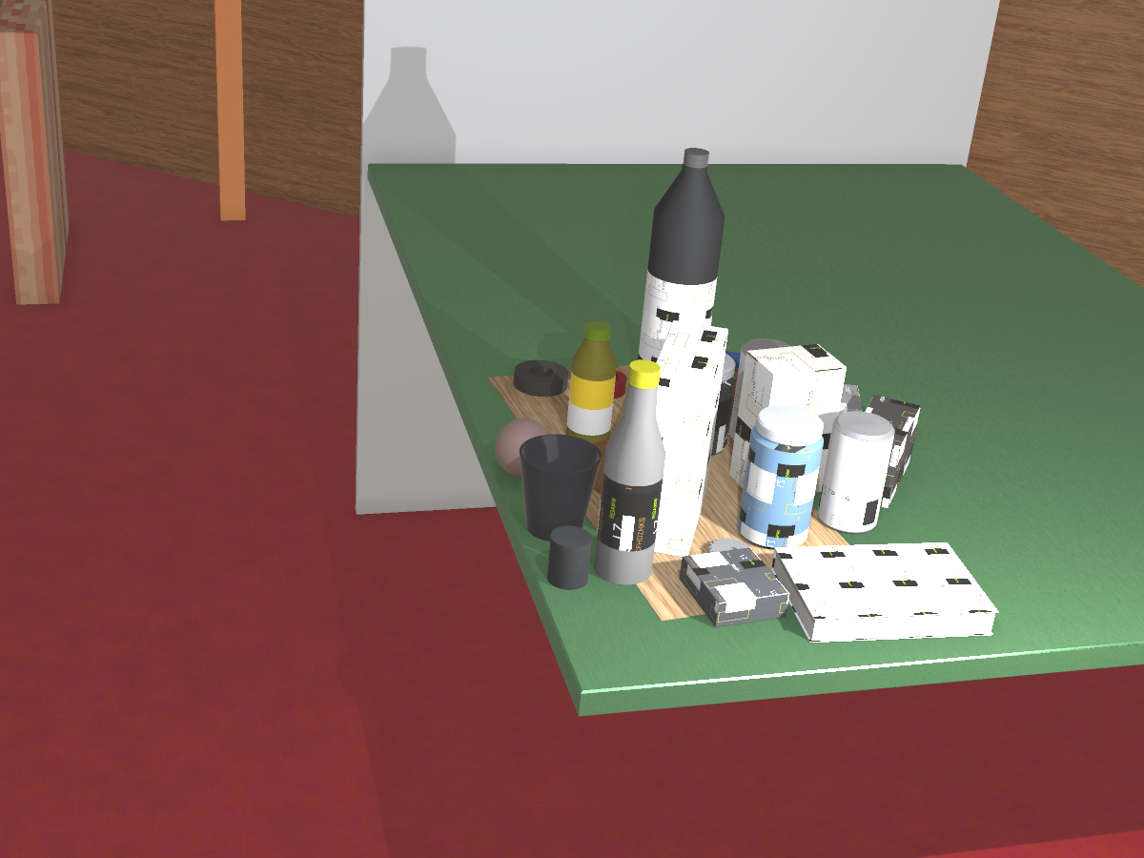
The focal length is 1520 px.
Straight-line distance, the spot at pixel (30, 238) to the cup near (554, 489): 2.57 m.
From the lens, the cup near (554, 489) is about 1.57 m away.
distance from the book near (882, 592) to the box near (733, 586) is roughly 0.15 m
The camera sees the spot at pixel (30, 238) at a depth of 3.73 m.
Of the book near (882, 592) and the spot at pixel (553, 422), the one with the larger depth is the spot at pixel (553, 422).
